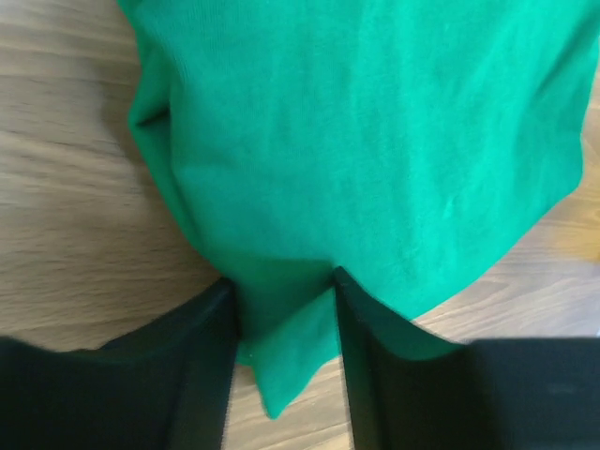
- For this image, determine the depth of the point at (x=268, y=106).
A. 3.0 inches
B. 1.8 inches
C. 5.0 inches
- C
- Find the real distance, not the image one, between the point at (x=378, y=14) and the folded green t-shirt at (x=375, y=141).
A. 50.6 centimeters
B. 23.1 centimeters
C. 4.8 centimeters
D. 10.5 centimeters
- C
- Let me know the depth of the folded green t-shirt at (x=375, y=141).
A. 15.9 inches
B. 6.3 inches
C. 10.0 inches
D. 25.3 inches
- B
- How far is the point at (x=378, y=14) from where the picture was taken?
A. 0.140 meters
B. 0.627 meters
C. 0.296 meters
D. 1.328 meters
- A
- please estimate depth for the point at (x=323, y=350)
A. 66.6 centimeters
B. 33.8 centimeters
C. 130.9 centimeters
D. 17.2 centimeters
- D
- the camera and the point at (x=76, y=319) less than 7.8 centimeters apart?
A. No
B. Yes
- A
